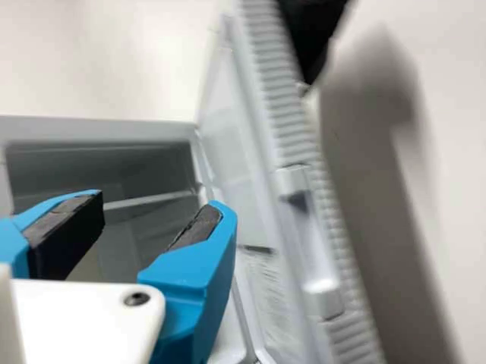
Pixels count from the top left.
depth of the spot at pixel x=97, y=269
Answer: Close to 32.5 cm.
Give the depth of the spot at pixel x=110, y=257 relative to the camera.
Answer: Roughly 33.2 cm.
